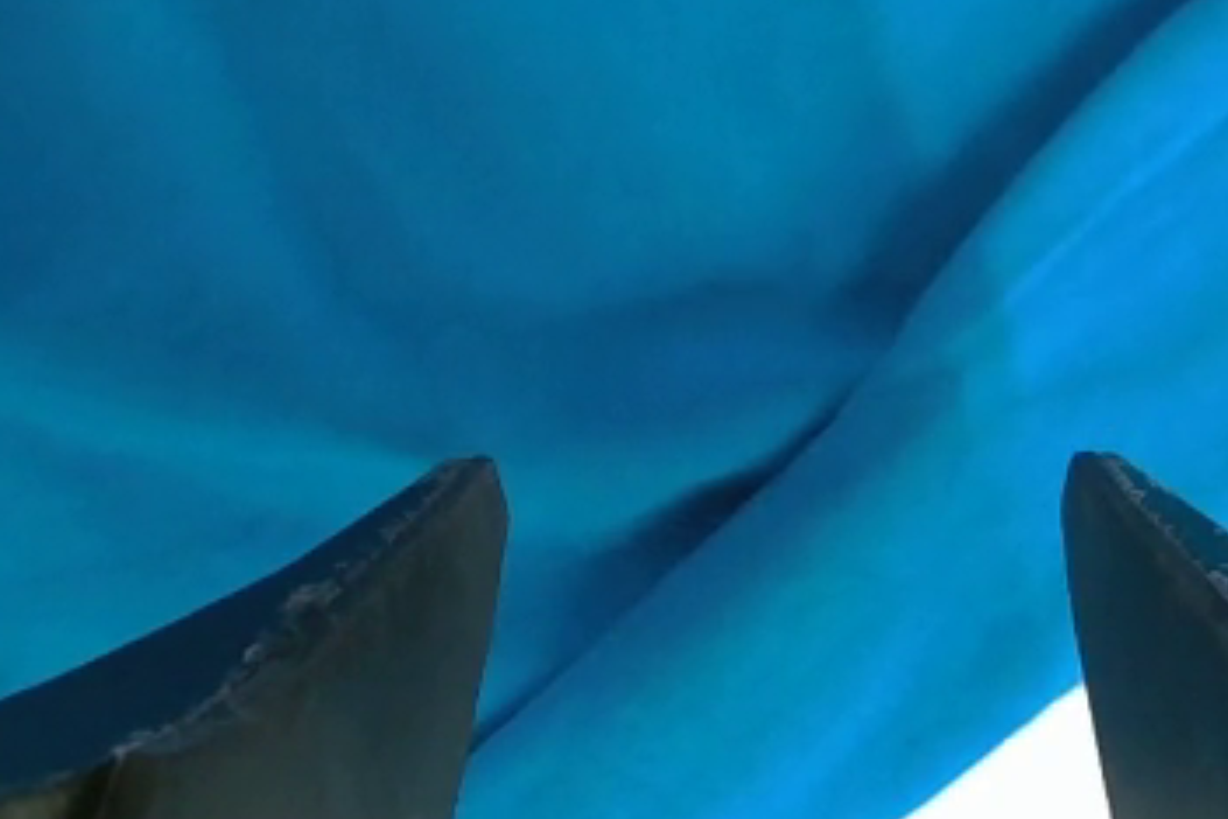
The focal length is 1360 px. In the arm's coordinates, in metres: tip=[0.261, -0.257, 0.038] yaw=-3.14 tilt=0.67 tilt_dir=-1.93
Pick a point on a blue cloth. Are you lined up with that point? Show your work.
Blue cloth: at (785, 12)
Where the gripper would land if lowered vertically: (736, 412)
Error right in the picture ≈ 0.006 m
Error up in the picture ≈ 0.049 m
Picture right, in the arm's axes = (cos(yaw), sin(yaw)) = (cos(-3.14), sin(-3.14)) = (-1.000, -0.002)
Picture up, in the arm's axes = (-sin(yaw), cos(yaw)) = (0.002, -1.000)
Move = error right × picture right + error up × picture up = 0.006 × (-1.000, -0.002) + 0.049 × (0.002, -1.000) = (-0.006, -0.049) m
Goal = tip + move = (0.261, -0.257) + (-0.006, -0.049) = (0.255, -0.306) m
Distance to move = √((-0.006)² + (-0.049)²) = 0.049 m
Lined up (within 0.02 m)? 0.049 ≥ 0.02, so no
